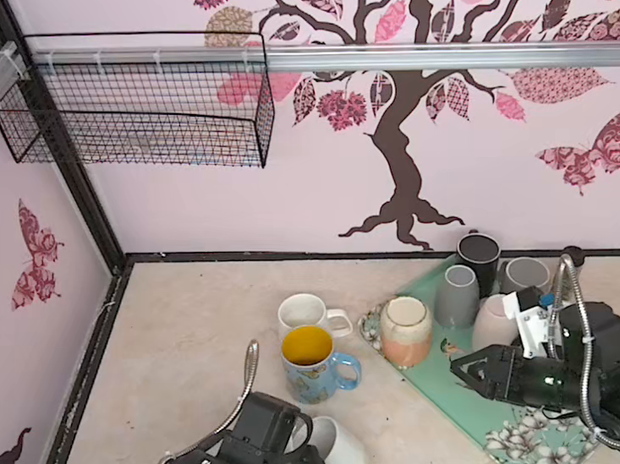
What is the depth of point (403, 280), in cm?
118.6
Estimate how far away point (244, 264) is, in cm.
122.9
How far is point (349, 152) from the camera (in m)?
1.107
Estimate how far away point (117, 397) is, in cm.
103.2
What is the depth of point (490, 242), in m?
1.124
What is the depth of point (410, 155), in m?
1.122
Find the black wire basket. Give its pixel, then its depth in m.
(121, 88), 0.949 m
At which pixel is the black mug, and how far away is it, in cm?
(479, 249), 111.1 cm
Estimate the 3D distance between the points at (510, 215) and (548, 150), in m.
0.157
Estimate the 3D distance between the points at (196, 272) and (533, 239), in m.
0.691
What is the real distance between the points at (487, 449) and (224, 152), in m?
0.596
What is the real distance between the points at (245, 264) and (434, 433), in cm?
52.5
